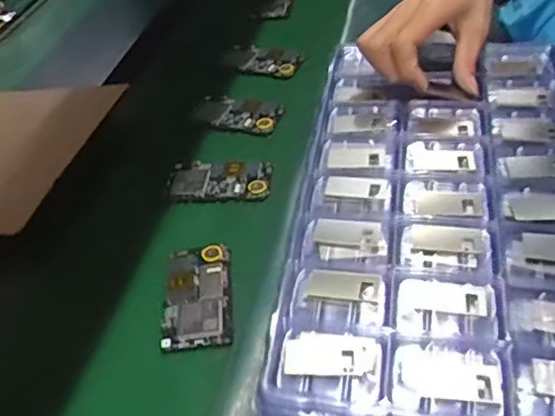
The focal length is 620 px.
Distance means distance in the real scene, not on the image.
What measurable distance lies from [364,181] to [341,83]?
0.450ft

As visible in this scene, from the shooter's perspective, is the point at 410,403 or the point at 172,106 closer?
the point at 410,403

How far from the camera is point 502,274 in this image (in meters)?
0.392

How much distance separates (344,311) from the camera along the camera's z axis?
0.381 m

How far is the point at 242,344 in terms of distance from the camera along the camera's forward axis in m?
0.535

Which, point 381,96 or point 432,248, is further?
point 381,96

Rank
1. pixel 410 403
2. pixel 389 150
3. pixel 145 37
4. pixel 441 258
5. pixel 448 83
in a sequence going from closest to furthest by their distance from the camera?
pixel 410 403 → pixel 441 258 → pixel 389 150 → pixel 448 83 → pixel 145 37

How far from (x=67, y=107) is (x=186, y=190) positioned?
0.783ft

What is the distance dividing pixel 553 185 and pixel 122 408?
1.383ft

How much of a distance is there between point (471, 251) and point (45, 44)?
3.458 ft

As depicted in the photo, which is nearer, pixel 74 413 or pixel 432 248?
pixel 432 248

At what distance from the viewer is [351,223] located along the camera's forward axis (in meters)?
0.438

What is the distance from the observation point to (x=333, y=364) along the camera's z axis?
35.4 cm

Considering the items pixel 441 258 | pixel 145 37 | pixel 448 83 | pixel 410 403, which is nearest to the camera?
pixel 410 403

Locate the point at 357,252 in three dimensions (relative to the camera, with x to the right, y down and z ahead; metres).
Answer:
(0.053, 0.030, 0.416)

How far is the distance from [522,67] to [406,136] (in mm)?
147

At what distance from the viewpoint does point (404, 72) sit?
526 mm

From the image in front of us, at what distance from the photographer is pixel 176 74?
3.532ft

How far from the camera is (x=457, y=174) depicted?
1.517 ft

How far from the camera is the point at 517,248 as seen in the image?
405 mm

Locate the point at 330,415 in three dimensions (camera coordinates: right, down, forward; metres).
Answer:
(0.028, 0.111, 0.331)

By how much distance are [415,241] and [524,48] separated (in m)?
0.271

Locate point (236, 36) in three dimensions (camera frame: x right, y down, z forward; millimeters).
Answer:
(-68, -285, 1023)
